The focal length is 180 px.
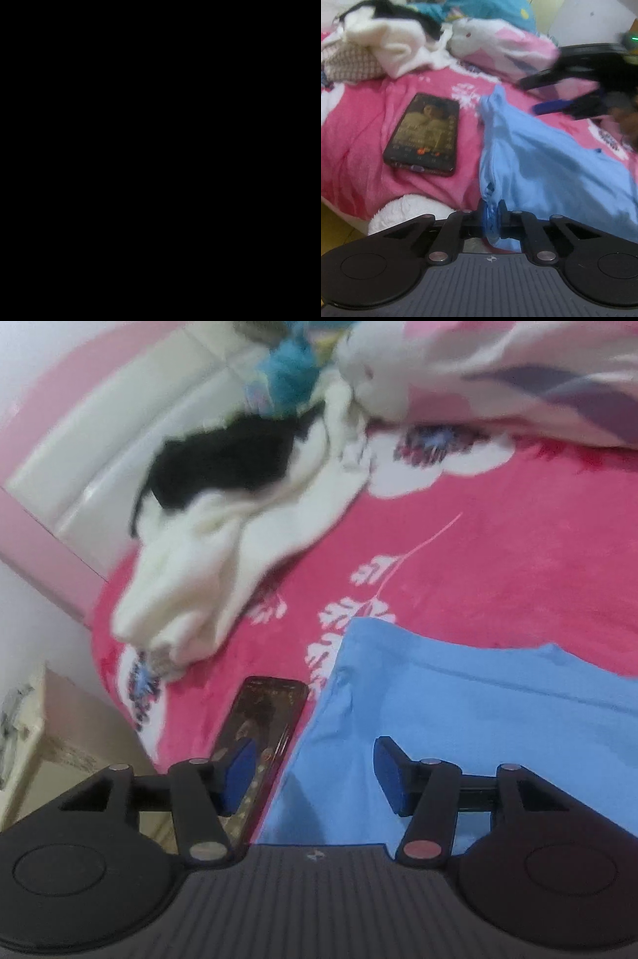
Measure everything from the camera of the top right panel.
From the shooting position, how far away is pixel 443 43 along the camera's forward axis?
0.50 meters

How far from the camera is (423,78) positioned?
323 mm

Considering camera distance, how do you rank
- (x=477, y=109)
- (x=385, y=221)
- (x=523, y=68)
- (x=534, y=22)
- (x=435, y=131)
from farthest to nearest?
(x=534, y=22) > (x=523, y=68) > (x=477, y=109) > (x=435, y=131) > (x=385, y=221)

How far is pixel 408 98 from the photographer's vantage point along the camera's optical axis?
0.25m

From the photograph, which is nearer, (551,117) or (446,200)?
(446,200)

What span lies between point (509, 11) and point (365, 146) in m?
0.72

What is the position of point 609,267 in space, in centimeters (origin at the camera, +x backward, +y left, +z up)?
(-4.2, -4.3, -3.7)

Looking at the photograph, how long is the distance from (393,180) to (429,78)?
25.1 centimetres

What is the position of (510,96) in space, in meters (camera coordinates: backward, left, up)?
(-0.461, -0.080, 0.163)

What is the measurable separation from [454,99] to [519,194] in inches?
7.26

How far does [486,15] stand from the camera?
21.09 inches

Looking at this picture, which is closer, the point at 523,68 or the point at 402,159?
the point at 402,159

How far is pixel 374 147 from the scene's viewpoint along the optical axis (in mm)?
175

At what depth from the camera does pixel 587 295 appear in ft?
0.11

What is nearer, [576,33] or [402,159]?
[402,159]

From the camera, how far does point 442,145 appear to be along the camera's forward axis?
19.3cm

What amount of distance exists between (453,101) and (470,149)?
0.11 meters

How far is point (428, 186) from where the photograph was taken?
0.17m

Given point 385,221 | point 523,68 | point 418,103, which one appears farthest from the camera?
point 523,68

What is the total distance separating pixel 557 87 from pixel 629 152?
1.651 ft

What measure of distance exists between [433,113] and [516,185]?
0.469ft

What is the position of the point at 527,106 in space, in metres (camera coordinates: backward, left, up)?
(-0.455, -0.123, 0.136)

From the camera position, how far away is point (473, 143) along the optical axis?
223 mm
